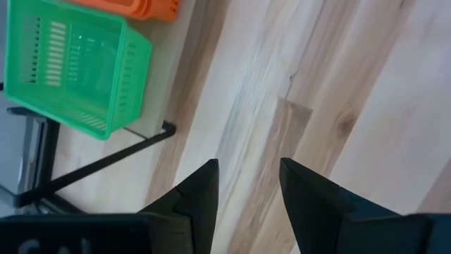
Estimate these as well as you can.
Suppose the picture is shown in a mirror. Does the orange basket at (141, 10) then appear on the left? No
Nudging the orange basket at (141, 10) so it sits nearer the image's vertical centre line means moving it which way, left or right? Right
